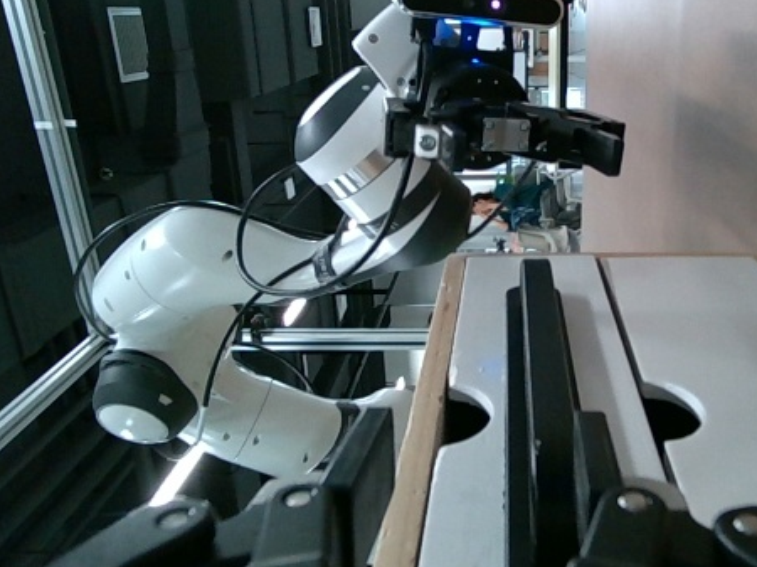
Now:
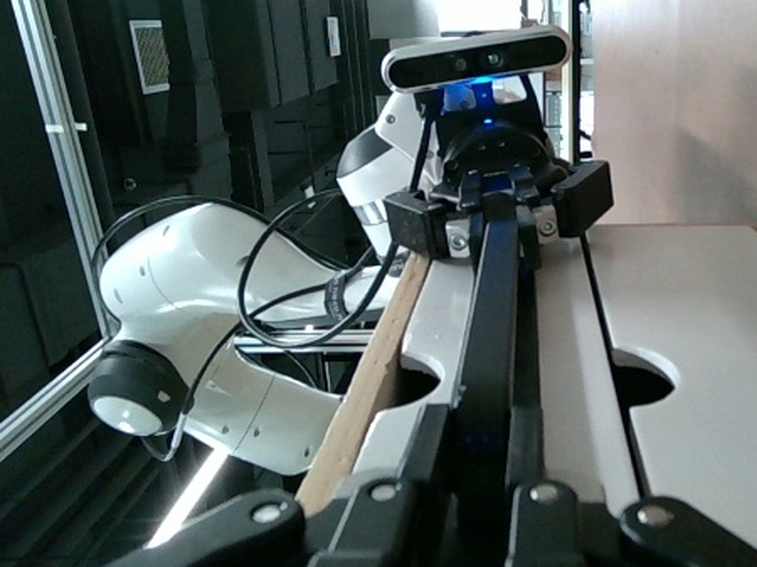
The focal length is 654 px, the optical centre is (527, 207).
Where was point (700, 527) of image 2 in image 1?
on the gripper
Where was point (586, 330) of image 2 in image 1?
[614, 361]
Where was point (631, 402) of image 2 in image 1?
[664, 437]
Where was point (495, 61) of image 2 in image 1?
moved
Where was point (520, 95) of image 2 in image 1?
moved
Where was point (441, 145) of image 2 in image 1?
moved
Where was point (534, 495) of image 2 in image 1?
on the gripper
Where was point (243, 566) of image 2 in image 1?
on the gripper
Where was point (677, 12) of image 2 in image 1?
[677, 37]
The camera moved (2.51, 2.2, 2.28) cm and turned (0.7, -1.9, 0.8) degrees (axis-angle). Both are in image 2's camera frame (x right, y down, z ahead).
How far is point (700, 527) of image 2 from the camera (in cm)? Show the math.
Match in image 1: it moves with the camera, so can't triangulate
Estimated depth ≈ 10.7 cm
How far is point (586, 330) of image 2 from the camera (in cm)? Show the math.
Match in image 1: (614, 361)
Lens distortion: small
With the camera's turn undone = (614, 361) rotated by (-0.7, 1.9, -0.8) degrees = (639, 369)
Shift in x = 639 - 586 = 53 px
Pixels from centre = 639 - 527 = 112 px
Depth = (focal length * move right - pixels from centre * move ahead) / shift = (654 * 2.51 - 112 * 2.28) / 53 = (1641.54 - 255.36) / 53 = 1386.18 / 53 = 26.2 cm
